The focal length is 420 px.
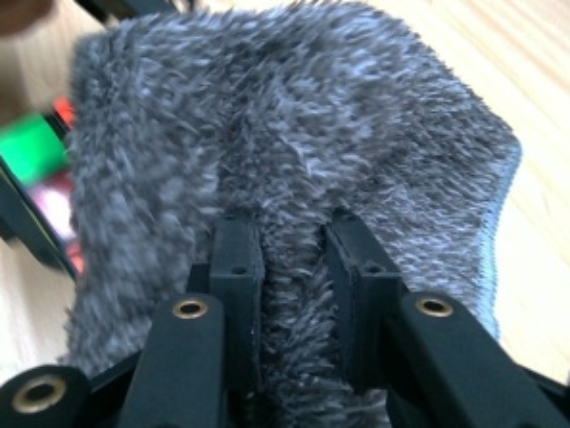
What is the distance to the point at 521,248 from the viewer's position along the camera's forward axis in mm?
223

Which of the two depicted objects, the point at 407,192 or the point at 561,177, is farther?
the point at 561,177

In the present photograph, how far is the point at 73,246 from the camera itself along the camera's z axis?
0.121 meters

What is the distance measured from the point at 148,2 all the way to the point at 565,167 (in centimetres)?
25.6

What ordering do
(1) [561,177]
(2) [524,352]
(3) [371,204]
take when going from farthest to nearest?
1. (1) [561,177]
2. (2) [524,352]
3. (3) [371,204]

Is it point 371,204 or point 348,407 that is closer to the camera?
point 348,407

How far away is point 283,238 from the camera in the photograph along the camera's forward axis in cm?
9.5

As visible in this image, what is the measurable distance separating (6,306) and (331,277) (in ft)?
0.445

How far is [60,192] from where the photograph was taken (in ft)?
0.395

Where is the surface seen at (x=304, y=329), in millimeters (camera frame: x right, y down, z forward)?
(4, 24, 89)

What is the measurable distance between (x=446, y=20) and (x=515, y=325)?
9.49 inches

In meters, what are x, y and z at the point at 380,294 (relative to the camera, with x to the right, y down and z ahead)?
(0.017, 0.014, 0.075)

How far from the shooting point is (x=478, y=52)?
31.4cm

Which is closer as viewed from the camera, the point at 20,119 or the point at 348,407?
the point at 348,407

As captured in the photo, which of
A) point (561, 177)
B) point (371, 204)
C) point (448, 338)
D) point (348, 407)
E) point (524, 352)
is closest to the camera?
point (448, 338)

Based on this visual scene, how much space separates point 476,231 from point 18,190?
5.11 inches

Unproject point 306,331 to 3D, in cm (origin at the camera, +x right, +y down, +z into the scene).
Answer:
(0.4, 2.5, 8.9)

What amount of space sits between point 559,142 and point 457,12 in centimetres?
13.6

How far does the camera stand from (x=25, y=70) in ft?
0.719

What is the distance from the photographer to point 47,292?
6.28 inches

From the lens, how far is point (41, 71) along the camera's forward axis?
220mm

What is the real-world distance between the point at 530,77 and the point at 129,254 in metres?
0.320

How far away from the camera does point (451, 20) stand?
33.2cm
